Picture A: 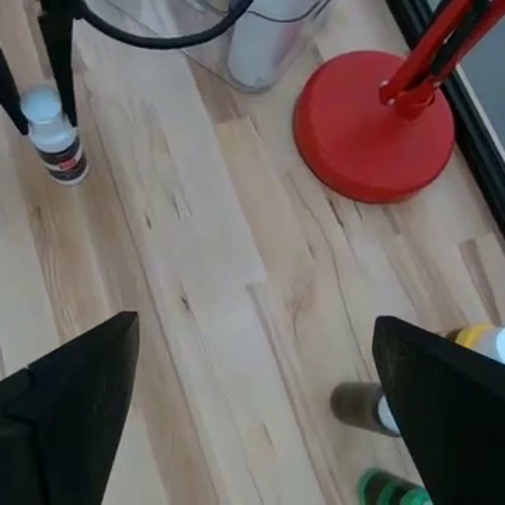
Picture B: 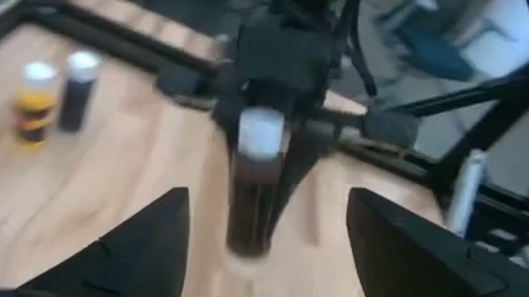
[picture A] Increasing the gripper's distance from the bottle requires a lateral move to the right.
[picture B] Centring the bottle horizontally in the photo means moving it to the right.
